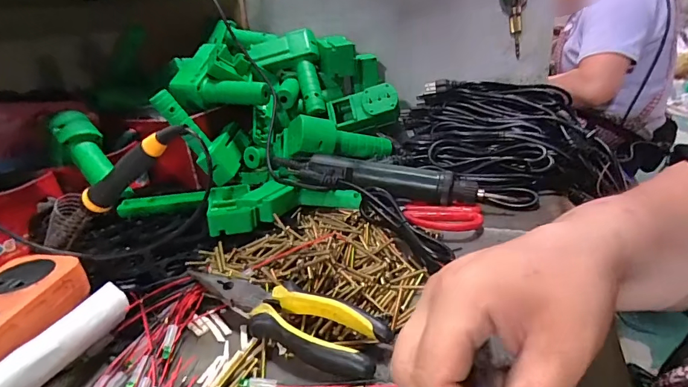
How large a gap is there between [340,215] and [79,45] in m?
0.593

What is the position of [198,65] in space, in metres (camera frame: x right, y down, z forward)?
(-0.226, -0.199, 0.623)

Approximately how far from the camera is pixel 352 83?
0.691 m

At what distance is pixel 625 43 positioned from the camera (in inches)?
36.43

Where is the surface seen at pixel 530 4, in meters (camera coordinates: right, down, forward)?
(0.305, -0.309, 0.654)

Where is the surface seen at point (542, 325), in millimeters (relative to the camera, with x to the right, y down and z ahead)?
(81, 54, 164)

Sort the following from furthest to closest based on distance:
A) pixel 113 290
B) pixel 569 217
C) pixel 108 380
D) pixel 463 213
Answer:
pixel 463 213
pixel 113 290
pixel 108 380
pixel 569 217

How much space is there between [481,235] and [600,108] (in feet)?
2.818

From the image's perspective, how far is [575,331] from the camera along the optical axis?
0.533 feet

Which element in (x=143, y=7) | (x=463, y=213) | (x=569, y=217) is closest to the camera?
(x=569, y=217)

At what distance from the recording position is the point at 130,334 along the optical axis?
12.60 inches

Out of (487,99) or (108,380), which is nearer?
(108,380)

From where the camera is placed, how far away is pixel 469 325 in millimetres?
163

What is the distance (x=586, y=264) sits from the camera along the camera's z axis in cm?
17.5

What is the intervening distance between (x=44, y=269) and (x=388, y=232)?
0.990 feet

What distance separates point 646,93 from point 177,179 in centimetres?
111.0

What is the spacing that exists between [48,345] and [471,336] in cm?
26.2

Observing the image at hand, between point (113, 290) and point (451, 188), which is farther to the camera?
point (451, 188)

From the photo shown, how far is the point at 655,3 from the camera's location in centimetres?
92.9

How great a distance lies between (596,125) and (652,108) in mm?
133

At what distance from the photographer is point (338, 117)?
27.64 inches

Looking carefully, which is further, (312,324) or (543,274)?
(312,324)

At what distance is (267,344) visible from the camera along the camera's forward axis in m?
0.301
